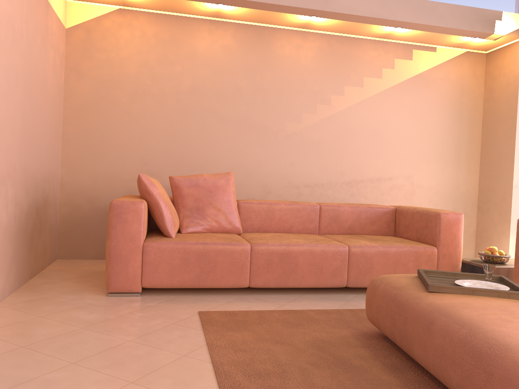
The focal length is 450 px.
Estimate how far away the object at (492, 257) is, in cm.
361.9
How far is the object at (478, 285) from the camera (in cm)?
218.0
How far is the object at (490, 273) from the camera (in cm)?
233.7
